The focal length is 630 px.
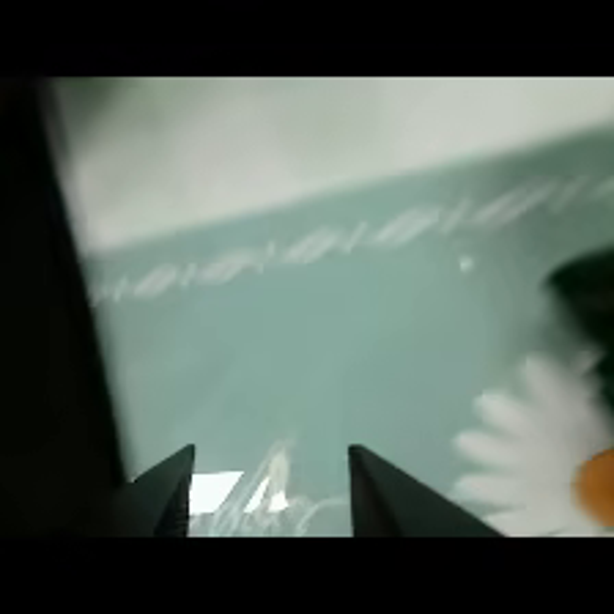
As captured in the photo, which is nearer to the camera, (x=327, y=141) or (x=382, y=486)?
(x=382, y=486)

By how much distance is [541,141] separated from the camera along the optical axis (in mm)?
202

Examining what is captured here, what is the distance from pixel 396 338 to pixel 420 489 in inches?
3.69

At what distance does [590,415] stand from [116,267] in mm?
199

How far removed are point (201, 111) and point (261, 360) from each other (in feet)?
0.34

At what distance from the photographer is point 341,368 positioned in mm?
258

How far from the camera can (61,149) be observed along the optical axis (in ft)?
0.86

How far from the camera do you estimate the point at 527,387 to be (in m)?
0.23

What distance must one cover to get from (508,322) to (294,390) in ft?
0.30

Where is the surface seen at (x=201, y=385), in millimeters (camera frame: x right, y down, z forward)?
(-30, 20, 288)

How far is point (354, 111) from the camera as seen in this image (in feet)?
0.72

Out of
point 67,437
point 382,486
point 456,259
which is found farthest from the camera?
point 67,437

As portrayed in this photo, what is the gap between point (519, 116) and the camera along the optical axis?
20.2 cm

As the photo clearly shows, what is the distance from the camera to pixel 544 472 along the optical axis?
243mm

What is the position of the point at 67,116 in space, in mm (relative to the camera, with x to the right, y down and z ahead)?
(-81, -91, 254)

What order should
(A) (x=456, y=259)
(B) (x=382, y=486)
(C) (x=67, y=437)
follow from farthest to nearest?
(C) (x=67, y=437) → (A) (x=456, y=259) → (B) (x=382, y=486)

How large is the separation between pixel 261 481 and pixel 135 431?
68 millimetres

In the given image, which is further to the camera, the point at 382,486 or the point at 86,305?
the point at 86,305

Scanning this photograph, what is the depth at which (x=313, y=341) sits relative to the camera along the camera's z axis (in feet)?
0.84

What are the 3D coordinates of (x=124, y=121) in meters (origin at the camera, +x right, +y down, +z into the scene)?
(-0.056, -0.087, 0.248)

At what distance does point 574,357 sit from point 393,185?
3.47 inches

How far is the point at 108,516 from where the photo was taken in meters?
0.14
